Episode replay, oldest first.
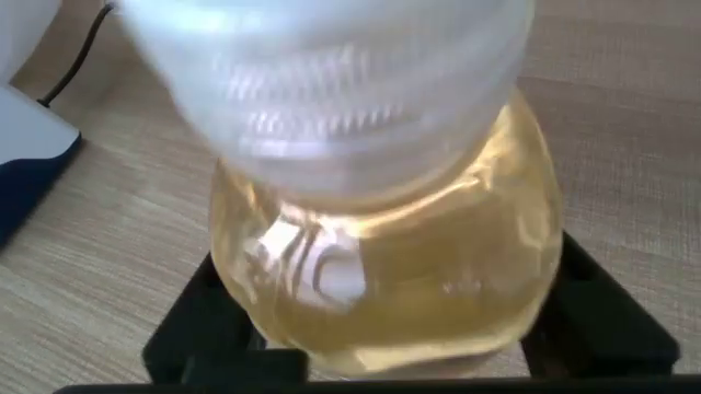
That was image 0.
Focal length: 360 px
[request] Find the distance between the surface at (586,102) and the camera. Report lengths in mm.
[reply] roughly 240 millimeters
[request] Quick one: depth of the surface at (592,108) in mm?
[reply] roughly 237 millimeters
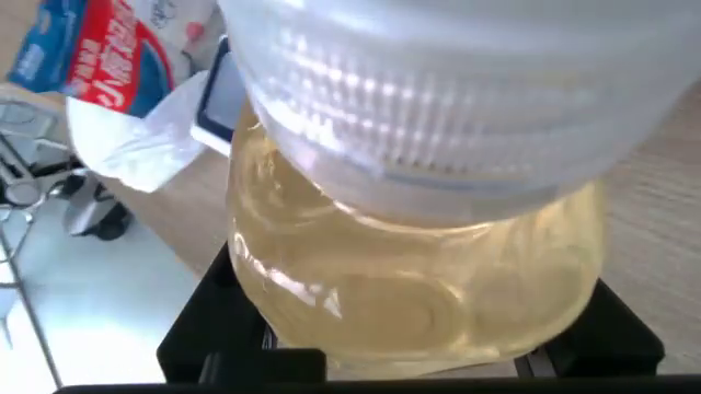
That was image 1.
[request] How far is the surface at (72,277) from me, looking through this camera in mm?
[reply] roughly 1905 millimeters
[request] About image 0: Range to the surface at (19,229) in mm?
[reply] roughly 248 millimeters
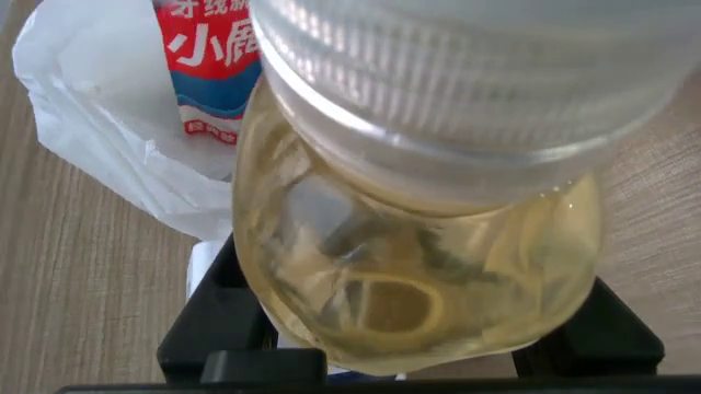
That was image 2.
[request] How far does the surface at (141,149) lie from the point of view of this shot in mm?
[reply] roughly 183 millimeters
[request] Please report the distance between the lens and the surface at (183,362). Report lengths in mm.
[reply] roughly 68 millimeters
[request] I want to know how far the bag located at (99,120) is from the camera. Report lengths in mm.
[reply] roughly 183 millimeters
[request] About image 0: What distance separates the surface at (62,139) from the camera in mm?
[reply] roughly 255 millimeters
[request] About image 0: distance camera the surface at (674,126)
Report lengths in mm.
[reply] roughly 223 millimeters
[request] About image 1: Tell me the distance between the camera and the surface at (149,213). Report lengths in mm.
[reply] roughly 443 millimeters
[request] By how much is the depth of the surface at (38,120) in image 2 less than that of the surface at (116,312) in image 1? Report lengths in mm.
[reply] 1438 millimeters
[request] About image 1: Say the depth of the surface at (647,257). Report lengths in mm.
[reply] roughly 196 millimeters
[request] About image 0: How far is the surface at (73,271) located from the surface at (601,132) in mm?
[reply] roughly 349 millimeters
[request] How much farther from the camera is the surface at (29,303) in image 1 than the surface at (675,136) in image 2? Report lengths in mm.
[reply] 1751 millimeters
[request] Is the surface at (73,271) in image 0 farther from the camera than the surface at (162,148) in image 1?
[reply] no
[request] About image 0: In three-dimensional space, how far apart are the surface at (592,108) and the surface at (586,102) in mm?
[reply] roughly 6 millimeters
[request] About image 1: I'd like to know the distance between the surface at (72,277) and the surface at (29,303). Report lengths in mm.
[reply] roughly 408 millimeters
